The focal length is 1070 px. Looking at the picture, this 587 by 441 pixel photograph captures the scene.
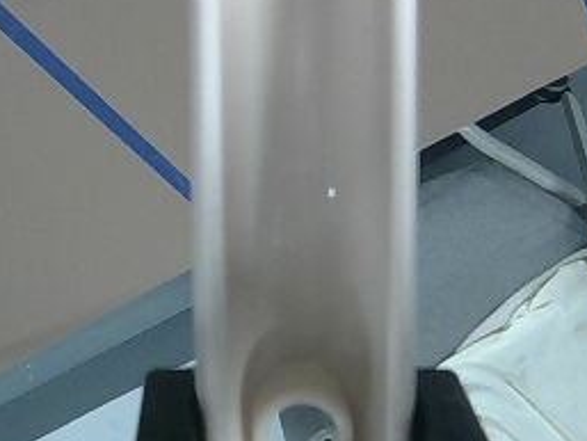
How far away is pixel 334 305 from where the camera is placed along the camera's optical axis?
0.148 metres

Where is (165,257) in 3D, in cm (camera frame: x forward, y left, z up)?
(62.5, 7.5, -2.1)

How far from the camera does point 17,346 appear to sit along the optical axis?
65.9cm

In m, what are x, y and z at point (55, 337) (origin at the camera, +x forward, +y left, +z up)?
(0.662, 0.148, -0.072)

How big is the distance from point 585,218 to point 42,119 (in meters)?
1.092

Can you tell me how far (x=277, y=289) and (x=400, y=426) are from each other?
25mm

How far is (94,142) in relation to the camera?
1.772 feet

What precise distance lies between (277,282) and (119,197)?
439mm

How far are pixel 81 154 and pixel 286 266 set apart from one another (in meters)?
0.414

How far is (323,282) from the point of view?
0.148 metres

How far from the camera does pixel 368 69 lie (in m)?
0.143

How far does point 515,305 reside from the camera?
4.875 ft

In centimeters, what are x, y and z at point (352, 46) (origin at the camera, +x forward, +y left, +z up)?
(14.3, -0.8, 2.3)

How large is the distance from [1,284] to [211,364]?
1.602 feet

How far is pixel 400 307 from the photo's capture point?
147 mm

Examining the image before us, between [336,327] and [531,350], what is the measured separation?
1.384 metres

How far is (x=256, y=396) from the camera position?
0.489 feet

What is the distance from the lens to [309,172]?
0.478 ft
